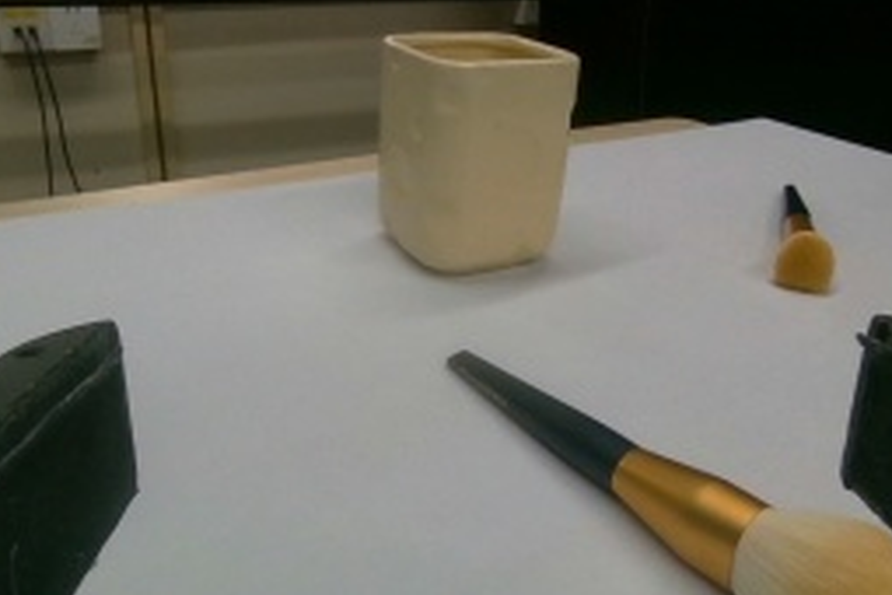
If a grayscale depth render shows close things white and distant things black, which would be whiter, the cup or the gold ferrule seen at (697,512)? The gold ferrule
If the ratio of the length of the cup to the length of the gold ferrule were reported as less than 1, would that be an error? Yes
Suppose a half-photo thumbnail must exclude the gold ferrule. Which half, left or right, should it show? Left
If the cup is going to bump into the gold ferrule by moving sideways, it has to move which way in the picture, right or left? Right
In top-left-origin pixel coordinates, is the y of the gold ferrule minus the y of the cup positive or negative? Positive
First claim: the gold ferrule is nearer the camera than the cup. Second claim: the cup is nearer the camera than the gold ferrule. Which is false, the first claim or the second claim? The second claim
